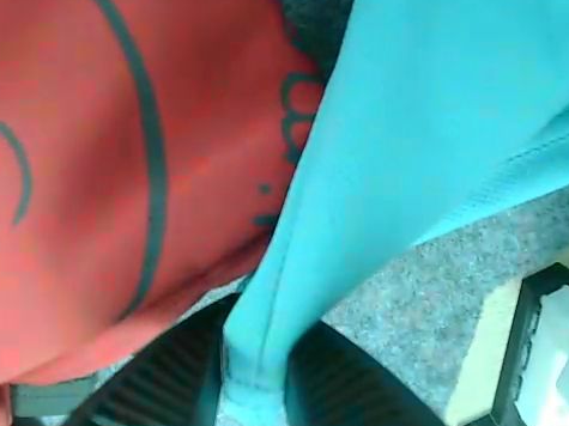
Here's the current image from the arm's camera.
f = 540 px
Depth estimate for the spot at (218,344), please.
I'd say 4.6 in.
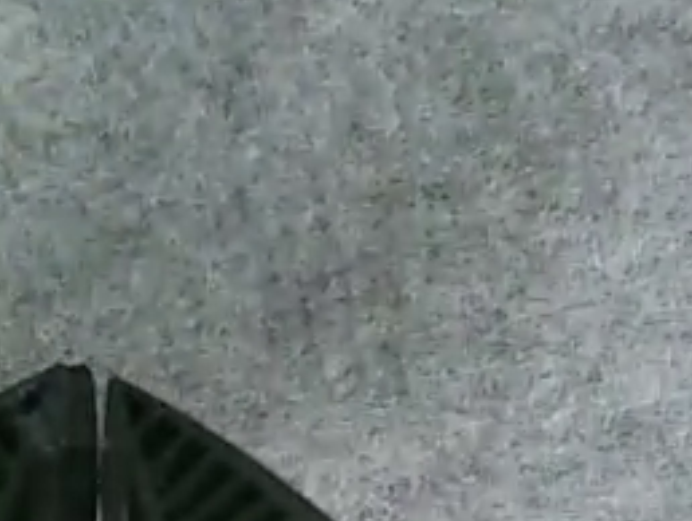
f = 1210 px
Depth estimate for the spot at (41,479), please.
I'd say 4.6 in.
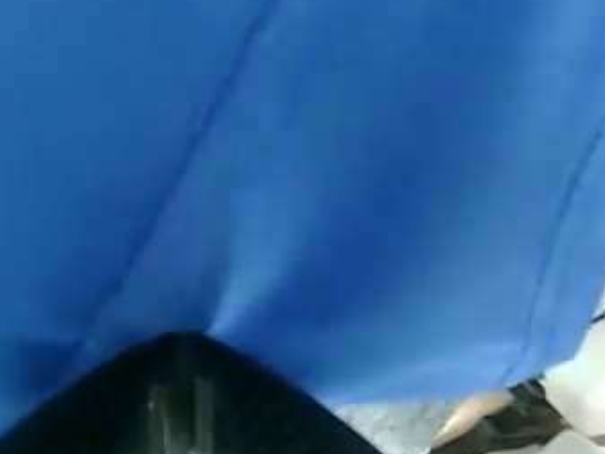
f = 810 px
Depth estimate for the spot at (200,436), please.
I'd say 4.8 in.
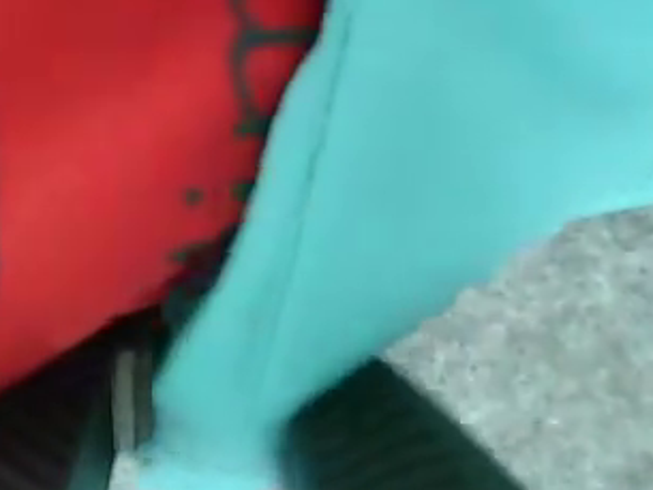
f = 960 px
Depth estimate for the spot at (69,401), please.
I'd say 4.2 in.
